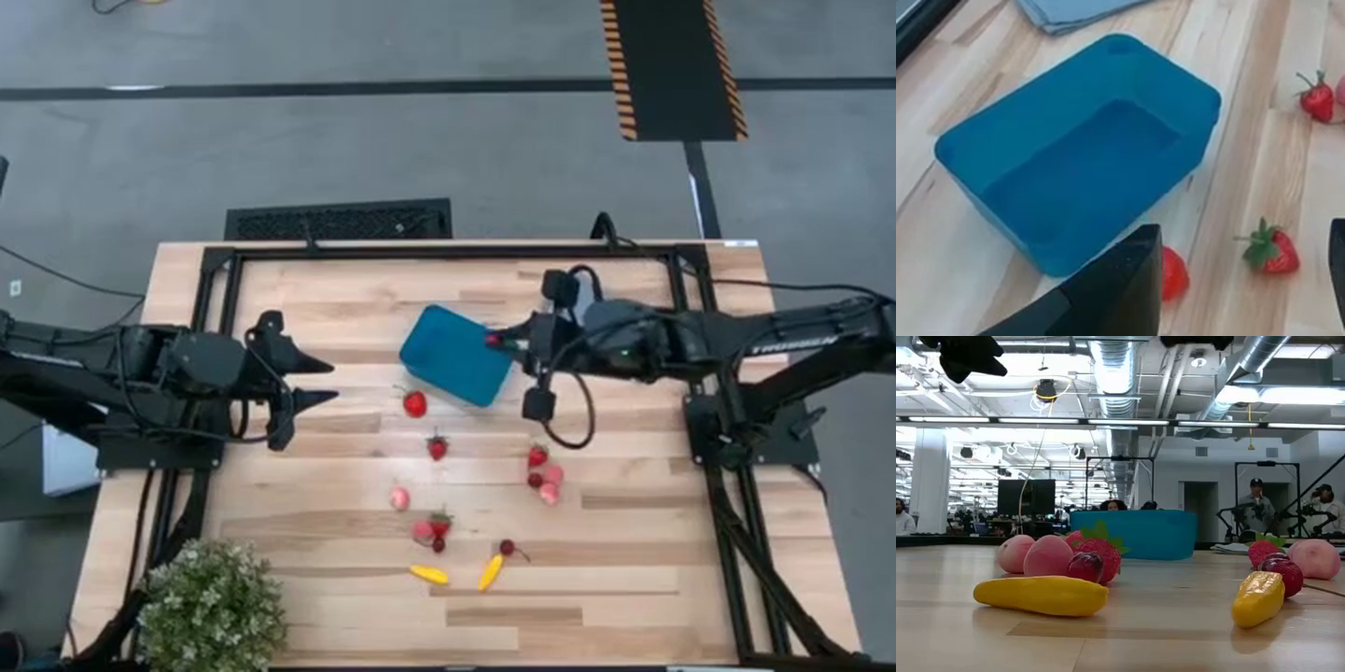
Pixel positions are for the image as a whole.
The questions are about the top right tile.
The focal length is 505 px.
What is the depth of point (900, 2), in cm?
187.8
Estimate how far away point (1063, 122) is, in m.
0.438
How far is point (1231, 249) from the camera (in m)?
0.387
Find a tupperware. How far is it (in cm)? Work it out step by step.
Location: (1081, 151)
Opposite edges: (1034, 77), (1148, 207)
Size in pixels = sqrt((1148 - 1034)^2 + (207 - 77)^2) = 173 px
True size ≈ 13.5 cm
Distance = focal length * true size / size in pixels = 505 * 13.5 / 173 = 39.4 cm
